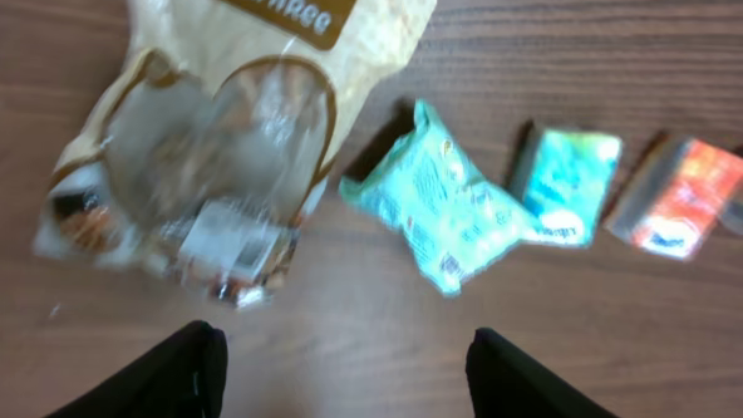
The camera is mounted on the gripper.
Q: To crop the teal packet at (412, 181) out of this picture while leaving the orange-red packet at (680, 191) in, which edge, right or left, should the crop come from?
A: left
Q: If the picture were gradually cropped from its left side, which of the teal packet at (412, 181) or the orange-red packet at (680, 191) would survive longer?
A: the orange-red packet
